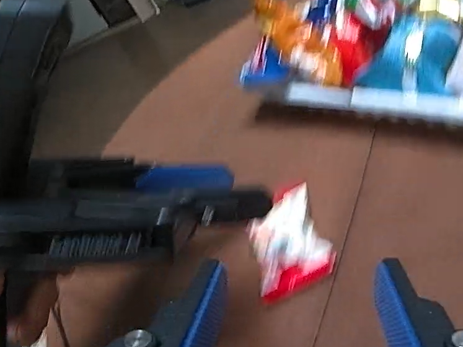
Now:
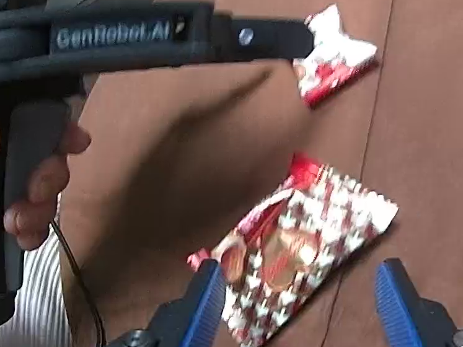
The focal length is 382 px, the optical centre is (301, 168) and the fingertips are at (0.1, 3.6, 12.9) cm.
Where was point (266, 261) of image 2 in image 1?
out of view
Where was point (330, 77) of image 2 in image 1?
[287, 278]
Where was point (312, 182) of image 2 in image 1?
out of view
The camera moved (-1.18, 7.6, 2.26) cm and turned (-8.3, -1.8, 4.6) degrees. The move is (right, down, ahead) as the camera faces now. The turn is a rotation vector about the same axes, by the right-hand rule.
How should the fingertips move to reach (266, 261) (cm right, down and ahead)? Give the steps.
In image 1: out of view, so can't triangulate
Depth by eye ≈ 14.4 cm
Right of the camera = (x - centre x) * depth / focal length = (266 - 301) * 14.4 / 382 = -1.3 cm
Down from the camera = (y - centre y) * depth / focal length = (261 - 168) * 14.4 / 382 = 3.5 cm
Offset = (right, down, depth) - fingertips = (-1.3, 3.5, 14.4) - (0.1, 3.6, 12.9) = (-1.4, -0.1, 1.5) cm
Between the fingers? maybe
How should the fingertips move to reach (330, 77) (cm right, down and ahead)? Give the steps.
In image 1: (287, 278)
Lens distortion: small
With the camera's turn undone = (287, 278) rotated by (8.3, 1.8, -4.6) degrees = (306, 220)
Parallax in y = 220 - 77 = 143 px
Pixels from centre = 220 - 168 = 52 px
Depth = (focal length * move down - pixels from centre * move ahead) / parallax = (382 * 7.6 - 52 * 2.26) / 143 = (2903.2 - 117.52) / 143 = 2785.68 / 143 = 19.5 cm
Right of the camera ≈ 1.5 cm
Down from the camera ≈ -4.8 cm
Offset = (right, down, depth) - fingertips = (1.5, -4.8, 19.5) - (0.1, 3.6, 12.9) = (1.4, -8.4, 6.6) cm
Between the fingers? no
